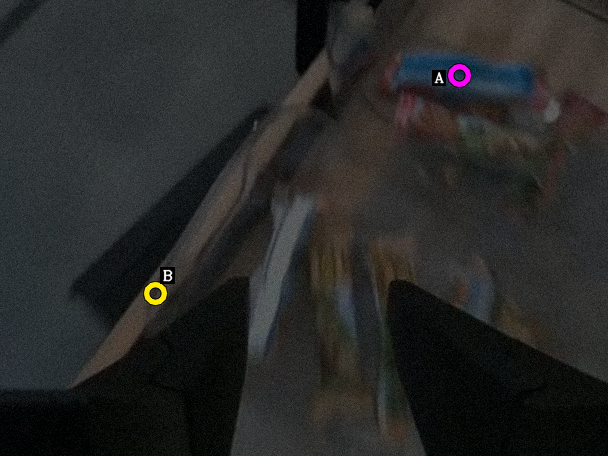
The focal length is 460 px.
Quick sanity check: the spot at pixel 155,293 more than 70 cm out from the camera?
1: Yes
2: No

2

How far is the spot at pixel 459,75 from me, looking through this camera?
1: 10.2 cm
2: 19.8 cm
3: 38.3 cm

3

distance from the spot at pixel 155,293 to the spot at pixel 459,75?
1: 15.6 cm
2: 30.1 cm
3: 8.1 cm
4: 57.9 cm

2

